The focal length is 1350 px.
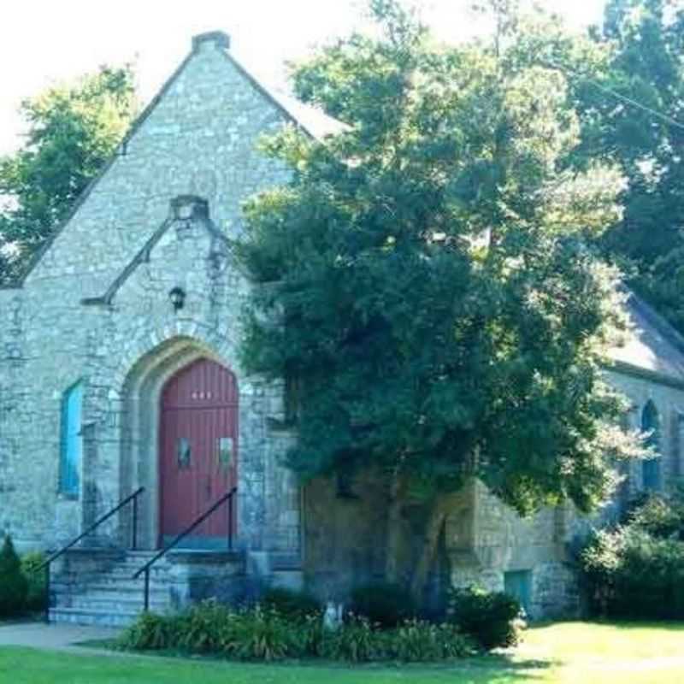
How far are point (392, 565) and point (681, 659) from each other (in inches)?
185

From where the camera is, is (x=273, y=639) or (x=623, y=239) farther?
(x=623, y=239)

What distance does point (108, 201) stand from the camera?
28312 millimetres

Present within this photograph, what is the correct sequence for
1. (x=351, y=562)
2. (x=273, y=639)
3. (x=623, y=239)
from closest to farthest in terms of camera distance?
(x=273, y=639) < (x=351, y=562) < (x=623, y=239)

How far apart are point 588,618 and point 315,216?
11.3 m

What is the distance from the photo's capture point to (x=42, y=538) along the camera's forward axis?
27.7 meters

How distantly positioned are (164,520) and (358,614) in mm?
5619

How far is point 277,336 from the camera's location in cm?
1991

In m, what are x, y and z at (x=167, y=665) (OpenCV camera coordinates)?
(-2.12, 3.93, 16.34)

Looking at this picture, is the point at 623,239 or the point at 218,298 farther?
the point at 623,239

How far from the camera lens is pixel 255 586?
20891 mm

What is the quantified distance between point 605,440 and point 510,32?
6364 mm

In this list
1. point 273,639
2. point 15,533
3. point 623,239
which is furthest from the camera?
point 623,239

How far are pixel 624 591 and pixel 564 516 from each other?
1841 mm

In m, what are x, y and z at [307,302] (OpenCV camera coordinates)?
(-0.50, -0.57, 19.42)

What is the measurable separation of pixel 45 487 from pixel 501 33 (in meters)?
13.7

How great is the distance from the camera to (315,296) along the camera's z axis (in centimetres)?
1934

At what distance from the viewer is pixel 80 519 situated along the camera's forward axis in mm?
23906

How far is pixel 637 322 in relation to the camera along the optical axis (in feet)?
119

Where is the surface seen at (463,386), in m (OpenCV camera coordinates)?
(1.70, 0.63, 18.80)

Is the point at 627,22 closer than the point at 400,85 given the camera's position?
No

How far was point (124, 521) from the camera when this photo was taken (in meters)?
23.5

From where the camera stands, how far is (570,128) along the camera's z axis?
20.7m
